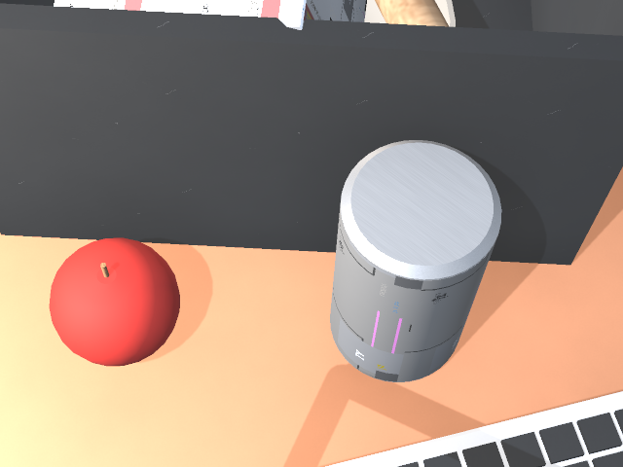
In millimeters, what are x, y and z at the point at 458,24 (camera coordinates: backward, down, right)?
(-623, -124, 88)

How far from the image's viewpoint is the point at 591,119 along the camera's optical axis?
1.430 ft

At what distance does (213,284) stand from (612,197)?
0.727 feet

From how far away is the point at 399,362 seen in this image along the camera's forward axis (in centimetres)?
48.9

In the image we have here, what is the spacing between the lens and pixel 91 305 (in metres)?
0.474

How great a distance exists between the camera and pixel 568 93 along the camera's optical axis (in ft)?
1.383

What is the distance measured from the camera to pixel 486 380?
518 mm

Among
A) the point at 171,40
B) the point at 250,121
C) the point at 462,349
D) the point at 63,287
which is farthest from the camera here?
the point at 462,349

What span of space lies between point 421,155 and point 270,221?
0.114 metres

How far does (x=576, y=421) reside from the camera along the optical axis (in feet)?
1.623

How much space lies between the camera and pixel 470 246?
41.6cm

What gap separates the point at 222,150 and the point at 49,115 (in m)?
0.077

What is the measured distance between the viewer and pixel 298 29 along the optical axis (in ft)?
1.330

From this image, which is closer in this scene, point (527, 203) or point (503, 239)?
point (527, 203)

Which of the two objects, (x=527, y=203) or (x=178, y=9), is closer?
(x=178, y=9)

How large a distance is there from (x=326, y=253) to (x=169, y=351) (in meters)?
0.097

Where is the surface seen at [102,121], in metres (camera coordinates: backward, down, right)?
(-0.454, -0.049, -0.090)
